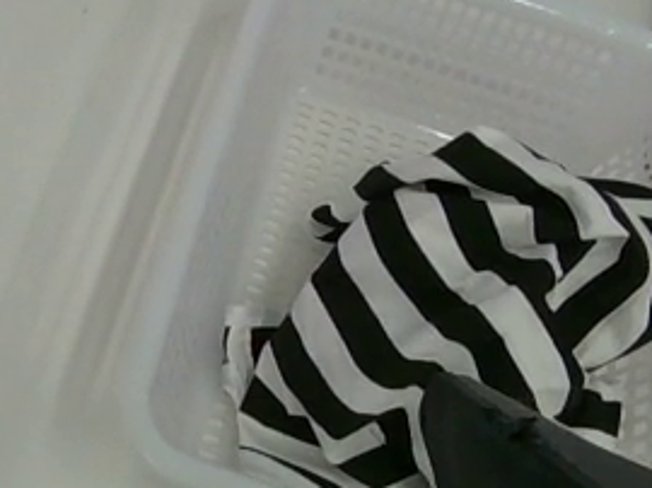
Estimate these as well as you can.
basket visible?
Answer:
yes
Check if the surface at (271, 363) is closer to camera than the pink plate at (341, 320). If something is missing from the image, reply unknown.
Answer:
unknown
